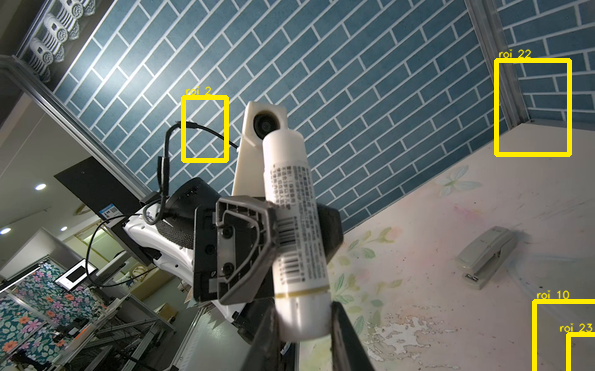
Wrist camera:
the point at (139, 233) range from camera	330 mm
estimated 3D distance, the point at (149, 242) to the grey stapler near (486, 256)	528 mm
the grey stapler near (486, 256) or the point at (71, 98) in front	The grey stapler near (486, 256)
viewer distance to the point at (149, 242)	328 mm
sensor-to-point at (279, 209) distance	96 mm
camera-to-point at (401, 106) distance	586 mm
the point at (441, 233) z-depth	450 mm
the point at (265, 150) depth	111 mm
